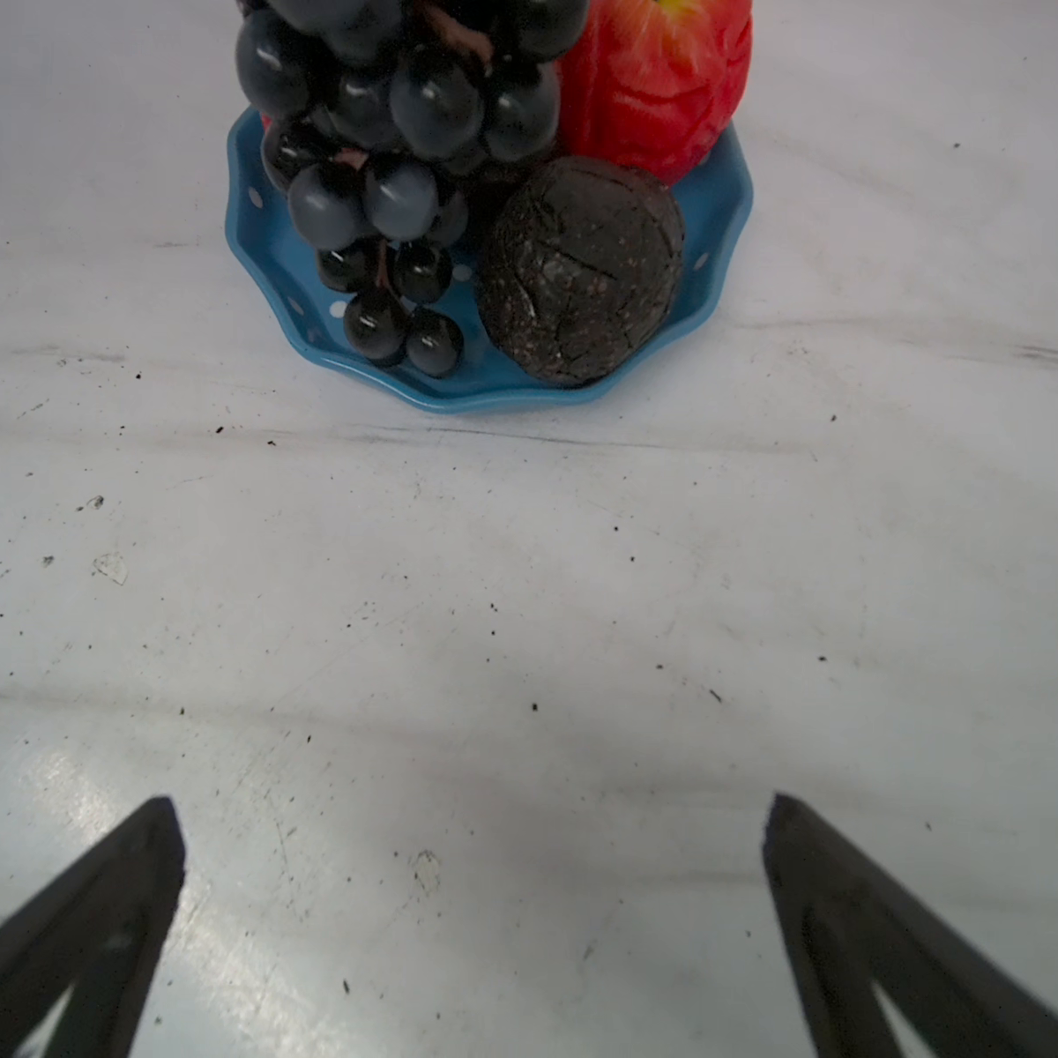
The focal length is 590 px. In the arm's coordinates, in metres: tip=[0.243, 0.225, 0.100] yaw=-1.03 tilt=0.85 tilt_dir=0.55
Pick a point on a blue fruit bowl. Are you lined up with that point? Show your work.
Blue fruit bowl: pixel (471, 393)
Where the gripper would land if it went straight down: (478, 810)
Error right in the picture ≈ -0.003 m
Error up in the picture ≈ 0.122 m
Picture right, in the arm's axes = (cos(yaw), sin(yaw)) = (cos(-1.03), sin(-1.03)) = (0.515, -0.857)
Picture up, in the arm's axes = (-sin(yaw), cos(yaw)) = (0.857, 0.515)
Move = error right · picture right + error up · picture up = -0.003 · (0.515, -0.857) + 0.122 · (0.857, 0.515) = (0.103, 0.065) m
Goal = tip + move = (0.243, 0.225) + (0.103, 0.065) = (0.346, 0.290) m
Length of the move = √(0.103² + 0.065²) = 0.122 m
Lined up (within 0.02 m)? 0.122 ≥ 0.02, so no
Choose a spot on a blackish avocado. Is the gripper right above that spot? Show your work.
Blackish avocado: pixel (579, 269)
Where the gripper would land if it went straight down: (478, 810)
Error right in the picture ≈ 0.028 m
Error up in the picture ≈ 0.128 m
Picture right, in the arm's axes = (cos(yaw), sin(yaw)) = (cos(-1.03), sin(-1.03)) = (0.515, -0.857)
Picture up, in the arm's axes = (-sin(yaw), cos(yaw)) = (0.857, 0.515)
Move = error right · picture right + error up · picture up = 0.028 · (0.515, -0.857) + 0.128 · (0.857, 0.515) = (0.124, 0.042) m
Goal = tip + move = (0.243, 0.225) + (0.124, 0.042) = (0.367, 0.267) m
Length of the move = √(0.124² + 0.042²) = 0.131 m
Lined up (within 0.02 m)? 0.131 ≥ 0.02, so no
